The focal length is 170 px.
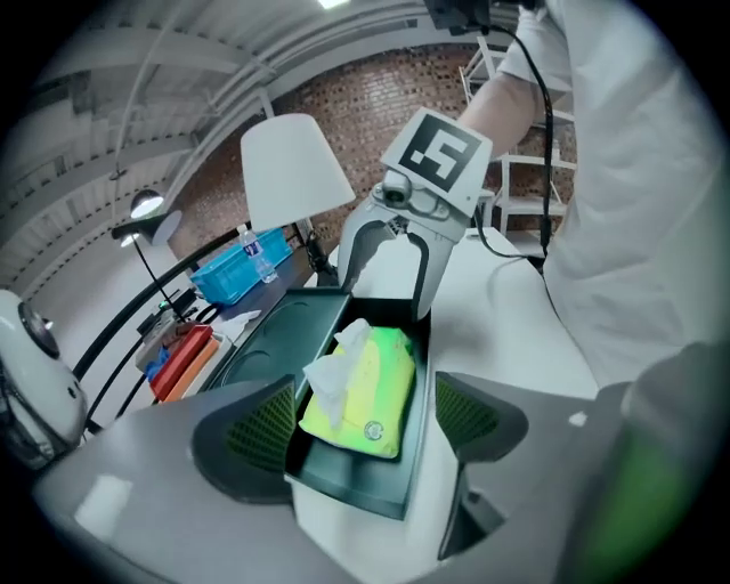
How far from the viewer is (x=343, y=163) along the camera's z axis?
5.798 ft

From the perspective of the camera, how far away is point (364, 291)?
1.332ft

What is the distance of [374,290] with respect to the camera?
40.0cm

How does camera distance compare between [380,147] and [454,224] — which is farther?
[380,147]

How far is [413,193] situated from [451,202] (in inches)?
1.49

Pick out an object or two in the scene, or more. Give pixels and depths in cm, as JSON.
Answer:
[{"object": "pack", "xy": [362, 389], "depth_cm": 14.7}]

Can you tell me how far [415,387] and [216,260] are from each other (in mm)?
954

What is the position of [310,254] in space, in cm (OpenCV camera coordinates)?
(-12.0, -8.0, 36.5)

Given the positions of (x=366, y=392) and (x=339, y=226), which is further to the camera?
(x=339, y=226)

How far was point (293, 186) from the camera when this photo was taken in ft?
0.79

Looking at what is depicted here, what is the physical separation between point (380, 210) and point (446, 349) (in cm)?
21.2

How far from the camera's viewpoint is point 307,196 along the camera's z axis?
255mm

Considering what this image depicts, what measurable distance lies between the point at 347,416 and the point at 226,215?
380.8cm

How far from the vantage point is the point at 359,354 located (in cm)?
17.4

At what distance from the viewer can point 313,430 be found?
12.8 cm

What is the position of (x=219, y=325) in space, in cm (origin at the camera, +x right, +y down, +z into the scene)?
(-44.5, 10.6, 42.9)

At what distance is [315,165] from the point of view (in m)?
0.24

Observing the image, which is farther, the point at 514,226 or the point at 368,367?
the point at 514,226
